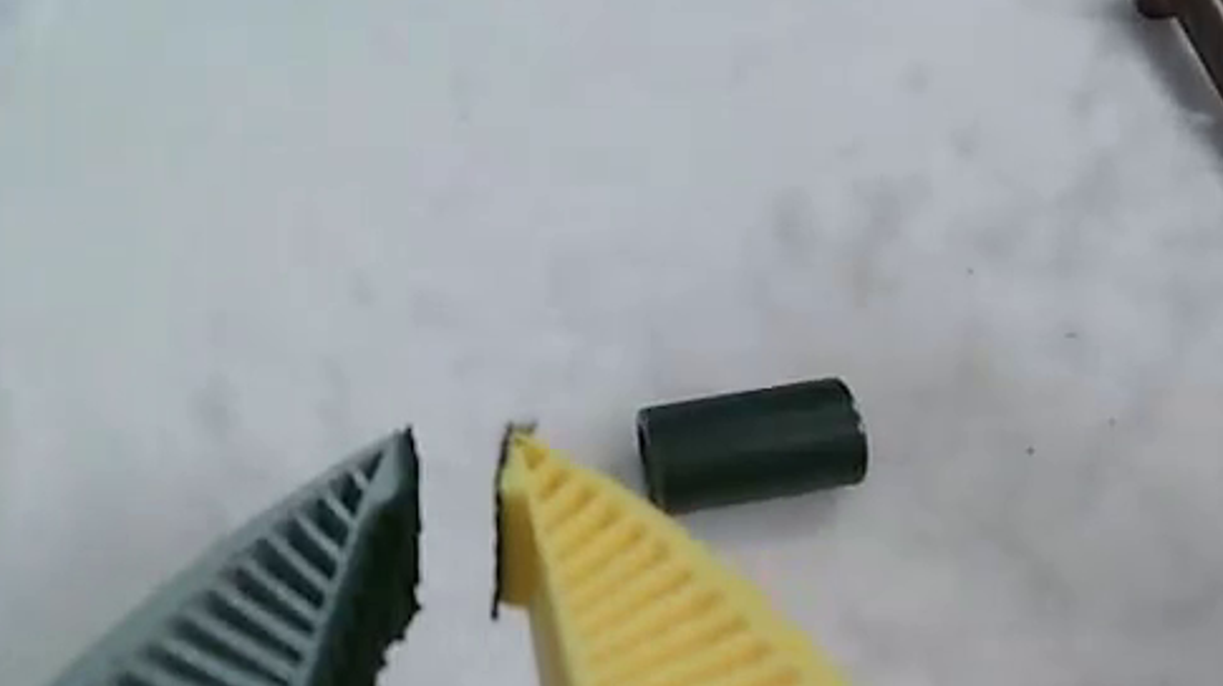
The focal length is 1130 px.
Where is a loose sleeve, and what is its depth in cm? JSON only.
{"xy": [752, 447], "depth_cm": 17.4}
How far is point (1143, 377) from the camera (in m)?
0.189
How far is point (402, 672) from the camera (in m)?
0.171
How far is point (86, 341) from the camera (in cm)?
20.8
